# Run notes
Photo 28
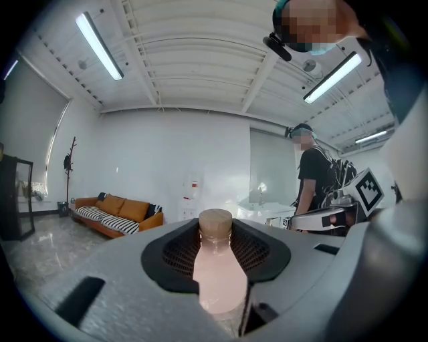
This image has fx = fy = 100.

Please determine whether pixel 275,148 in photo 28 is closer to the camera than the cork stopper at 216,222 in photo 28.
No
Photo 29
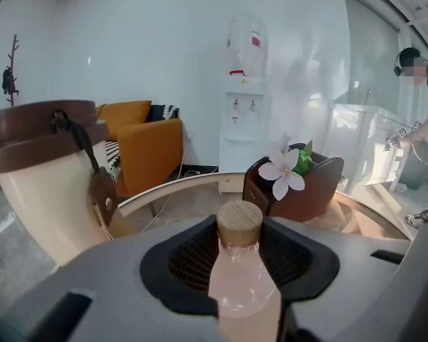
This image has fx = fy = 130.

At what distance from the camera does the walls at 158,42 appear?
About 85 cm
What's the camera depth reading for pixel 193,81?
About 98 cm
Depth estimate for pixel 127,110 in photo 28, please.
About 188 cm
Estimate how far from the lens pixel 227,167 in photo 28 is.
About 196 cm
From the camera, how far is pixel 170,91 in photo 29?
About 104 cm
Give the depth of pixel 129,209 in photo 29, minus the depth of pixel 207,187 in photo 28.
-160 cm
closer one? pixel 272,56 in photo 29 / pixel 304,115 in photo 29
Pixel 272,56 in photo 29
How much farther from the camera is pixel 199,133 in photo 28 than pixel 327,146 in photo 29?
99 cm
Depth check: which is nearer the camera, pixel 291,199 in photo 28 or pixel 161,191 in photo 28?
Pixel 161,191 in photo 28
